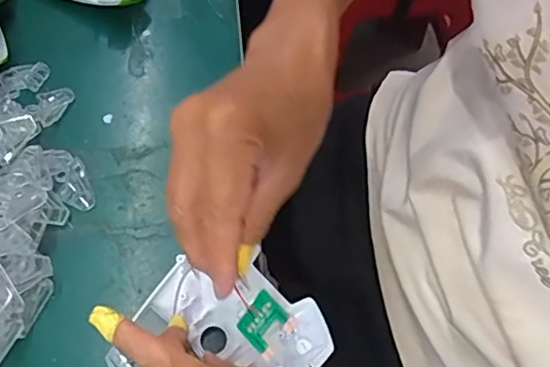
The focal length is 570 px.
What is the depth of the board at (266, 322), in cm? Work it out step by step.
Opposite edges: (281, 304), (249, 343)
True size: about 2.4 cm
Size in pixels = sqrt((281 - 249)^2 + (343 - 304)^2) = 50 px
Depth = focal length * true size / size in pixels = 570 * 2.4 / 50 = 27.4 cm
